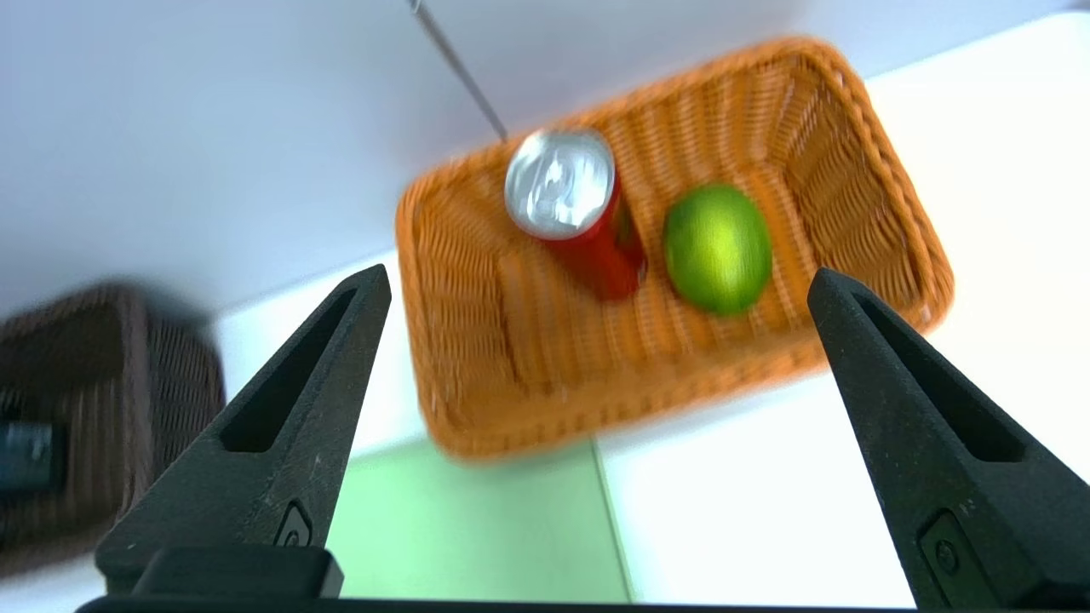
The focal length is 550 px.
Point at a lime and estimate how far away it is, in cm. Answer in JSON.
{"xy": [716, 249], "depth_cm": 32.2}
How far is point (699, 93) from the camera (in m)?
0.343
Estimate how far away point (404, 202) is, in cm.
37.8
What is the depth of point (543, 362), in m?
0.400
